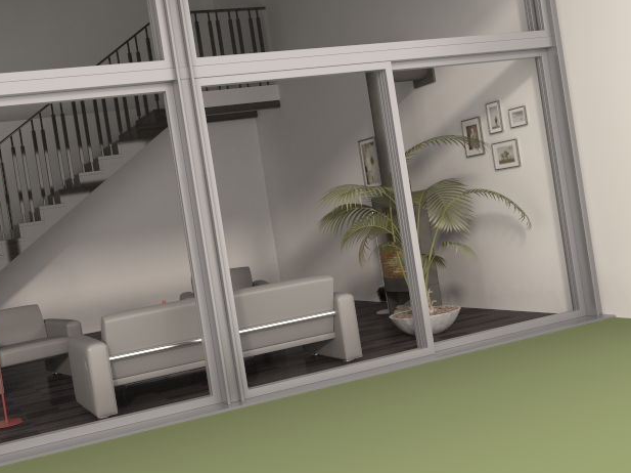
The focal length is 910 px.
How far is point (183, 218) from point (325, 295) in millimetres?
1423

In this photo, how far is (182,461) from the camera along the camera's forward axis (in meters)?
4.86

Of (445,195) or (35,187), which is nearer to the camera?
(445,195)

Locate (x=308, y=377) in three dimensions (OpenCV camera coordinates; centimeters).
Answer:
(-5, 98, 636)

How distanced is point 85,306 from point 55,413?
18.7ft

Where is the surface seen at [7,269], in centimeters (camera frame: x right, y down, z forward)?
(-410, 44, 1194)

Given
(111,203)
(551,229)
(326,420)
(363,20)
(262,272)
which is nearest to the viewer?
(326,420)

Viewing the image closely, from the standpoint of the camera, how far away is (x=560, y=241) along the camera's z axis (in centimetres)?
779

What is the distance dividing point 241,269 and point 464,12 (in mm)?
3531

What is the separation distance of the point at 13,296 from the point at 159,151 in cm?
284

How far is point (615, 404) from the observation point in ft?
15.5

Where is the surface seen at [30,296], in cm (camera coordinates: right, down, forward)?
(-383, 80, 1204)

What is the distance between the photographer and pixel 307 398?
5.98m

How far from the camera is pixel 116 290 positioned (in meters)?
12.5

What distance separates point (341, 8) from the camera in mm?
10610

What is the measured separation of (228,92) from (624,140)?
21.3ft

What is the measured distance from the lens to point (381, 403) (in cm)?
551

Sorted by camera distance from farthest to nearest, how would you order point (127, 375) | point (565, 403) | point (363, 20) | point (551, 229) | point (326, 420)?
point (363, 20) → point (551, 229) → point (127, 375) → point (326, 420) → point (565, 403)

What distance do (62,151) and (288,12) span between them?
3.61m

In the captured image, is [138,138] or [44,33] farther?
[44,33]

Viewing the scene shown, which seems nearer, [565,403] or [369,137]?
[565,403]

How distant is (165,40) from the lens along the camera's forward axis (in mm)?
6000

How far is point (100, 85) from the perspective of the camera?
5803 mm
